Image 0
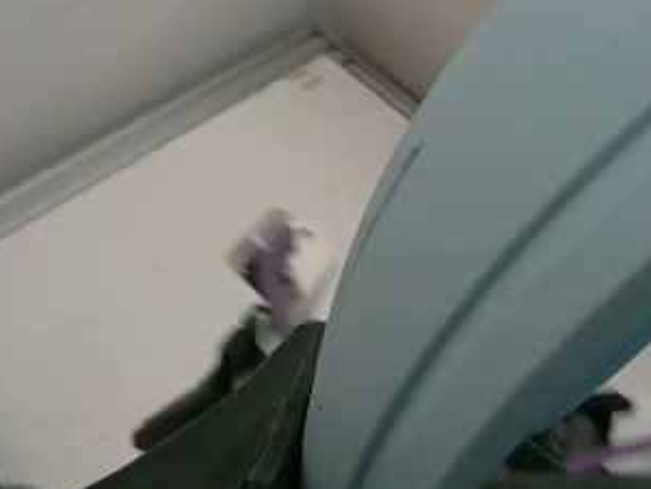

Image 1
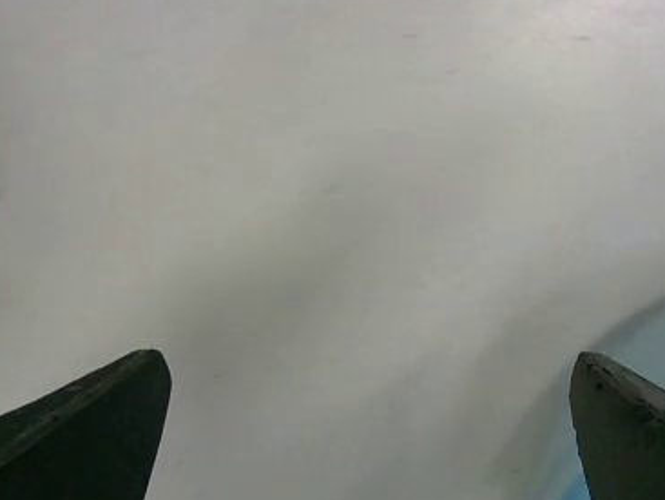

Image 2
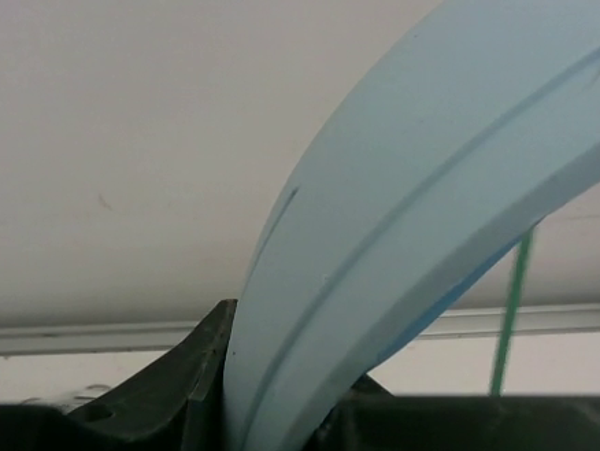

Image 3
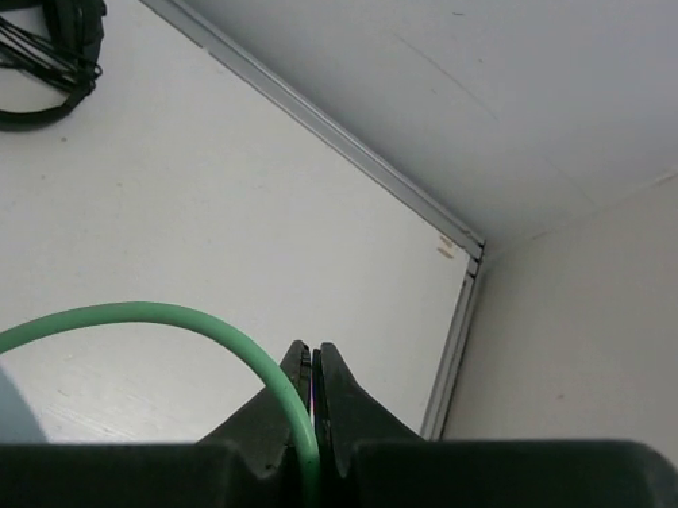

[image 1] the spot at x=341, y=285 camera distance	0.27 metres
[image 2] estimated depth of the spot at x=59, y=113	0.56 metres
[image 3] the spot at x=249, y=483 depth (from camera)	0.04 metres
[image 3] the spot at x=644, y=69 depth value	0.57 metres
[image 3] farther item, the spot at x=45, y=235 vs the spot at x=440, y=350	The spot at x=440, y=350
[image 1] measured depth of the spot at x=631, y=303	0.25 metres
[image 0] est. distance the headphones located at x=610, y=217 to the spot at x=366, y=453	0.03 metres
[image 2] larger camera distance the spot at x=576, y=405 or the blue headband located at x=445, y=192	The blue headband located at x=445, y=192
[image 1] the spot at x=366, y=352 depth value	0.27 metres
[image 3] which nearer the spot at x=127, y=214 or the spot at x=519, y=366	The spot at x=127, y=214
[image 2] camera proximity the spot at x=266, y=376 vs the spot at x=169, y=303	The spot at x=266, y=376
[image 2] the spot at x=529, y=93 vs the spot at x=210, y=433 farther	The spot at x=210, y=433
